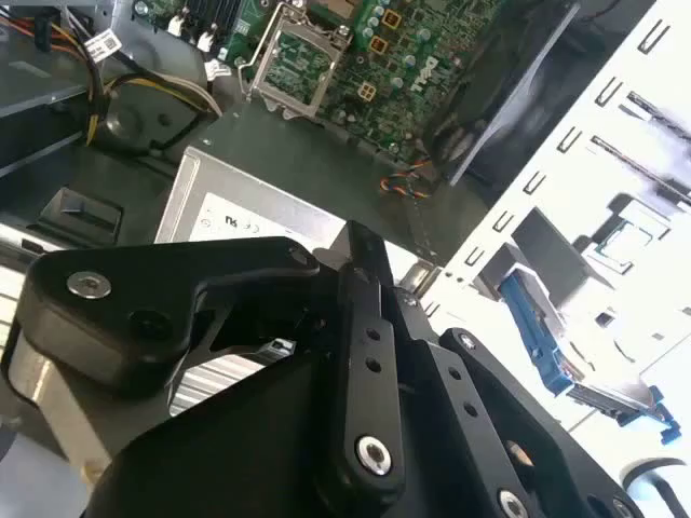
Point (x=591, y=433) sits 546 mm from the camera.
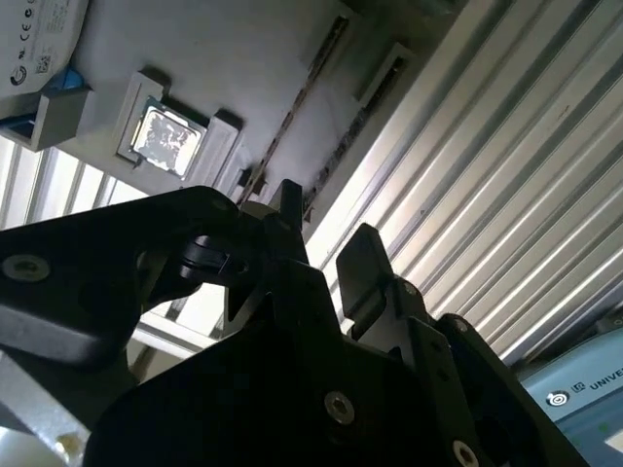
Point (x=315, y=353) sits 71 mm from the camera.
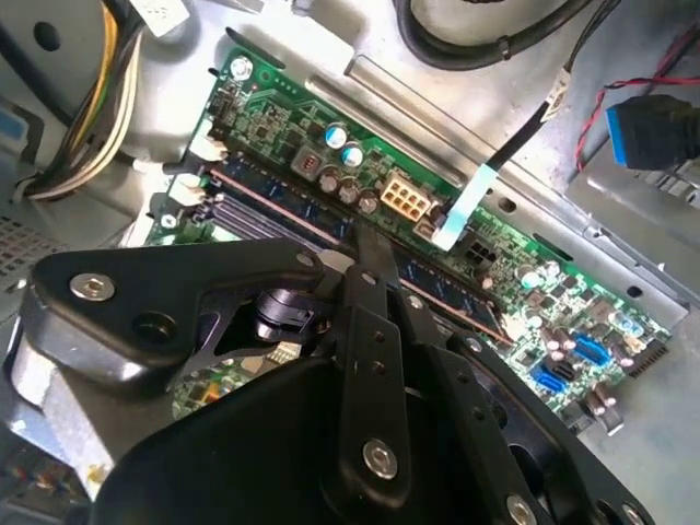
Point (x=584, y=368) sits 226 mm from the camera.
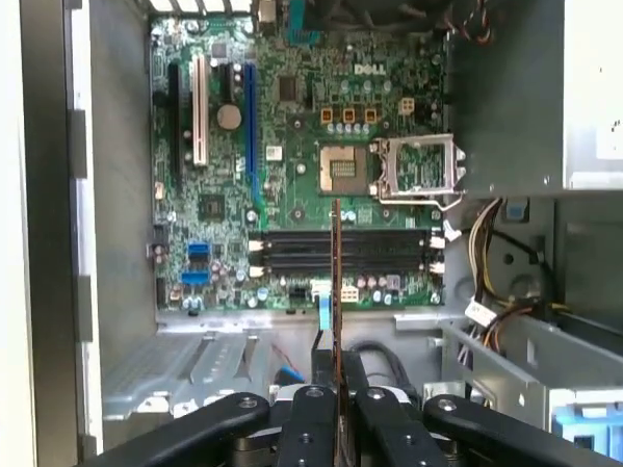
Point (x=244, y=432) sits 102 mm from the camera.
